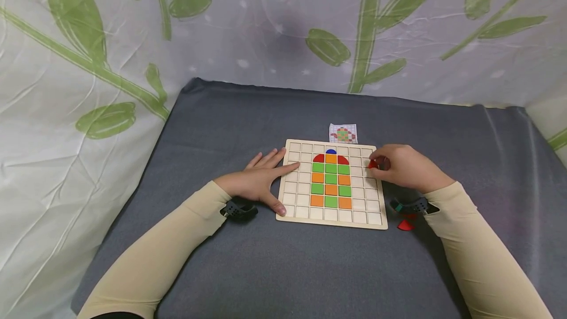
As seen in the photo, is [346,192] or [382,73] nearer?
[346,192]

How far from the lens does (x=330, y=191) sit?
462 millimetres

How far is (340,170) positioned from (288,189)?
0.424 ft

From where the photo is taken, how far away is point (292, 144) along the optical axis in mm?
533

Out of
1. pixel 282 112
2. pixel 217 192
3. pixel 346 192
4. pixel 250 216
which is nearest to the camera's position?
pixel 217 192

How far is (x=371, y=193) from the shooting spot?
18.39 inches

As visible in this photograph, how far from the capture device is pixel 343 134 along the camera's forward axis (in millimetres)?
559

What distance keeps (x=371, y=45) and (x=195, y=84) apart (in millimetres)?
484

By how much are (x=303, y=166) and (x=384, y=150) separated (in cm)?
17.5

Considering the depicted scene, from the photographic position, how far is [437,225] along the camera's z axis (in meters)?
0.36

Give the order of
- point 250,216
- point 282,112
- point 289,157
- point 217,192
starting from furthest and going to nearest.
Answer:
1. point 282,112
2. point 289,157
3. point 250,216
4. point 217,192

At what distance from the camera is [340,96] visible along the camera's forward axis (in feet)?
2.06

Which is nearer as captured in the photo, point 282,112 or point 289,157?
point 289,157

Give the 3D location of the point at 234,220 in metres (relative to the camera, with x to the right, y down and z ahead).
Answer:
(-0.112, 0.133, 0.428)

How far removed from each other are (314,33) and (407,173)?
1.180ft

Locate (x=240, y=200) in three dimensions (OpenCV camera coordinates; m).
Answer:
(-0.097, 0.088, 0.421)

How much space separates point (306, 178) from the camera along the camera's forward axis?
1.579 ft

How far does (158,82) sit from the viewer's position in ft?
1.65

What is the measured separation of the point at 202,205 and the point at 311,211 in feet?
0.68

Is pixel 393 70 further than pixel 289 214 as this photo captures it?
Yes

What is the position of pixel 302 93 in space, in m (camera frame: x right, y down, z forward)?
(0.034, -0.218, 0.633)

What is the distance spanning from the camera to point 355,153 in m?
0.52

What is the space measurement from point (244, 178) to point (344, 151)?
25.4 centimetres
